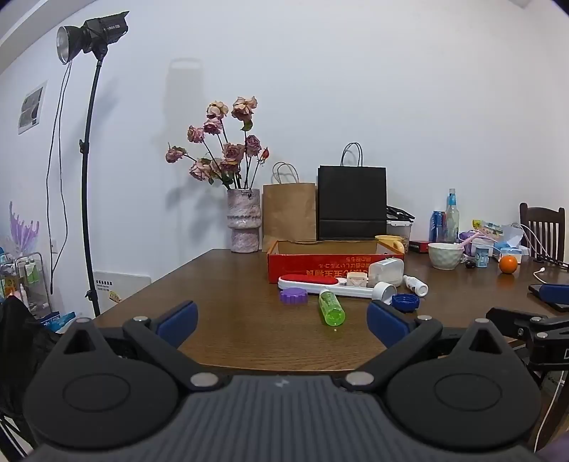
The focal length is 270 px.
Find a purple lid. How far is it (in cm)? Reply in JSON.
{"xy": [293, 295], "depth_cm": 49.8}
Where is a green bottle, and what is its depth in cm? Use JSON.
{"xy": [331, 307], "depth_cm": 40.5}
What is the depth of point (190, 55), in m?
1.014
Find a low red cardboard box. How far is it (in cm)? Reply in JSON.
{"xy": [320, 270], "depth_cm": 60.2}
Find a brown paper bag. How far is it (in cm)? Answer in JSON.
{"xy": [289, 210], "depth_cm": 101.2}
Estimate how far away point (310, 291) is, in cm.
53.4
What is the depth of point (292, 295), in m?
0.498
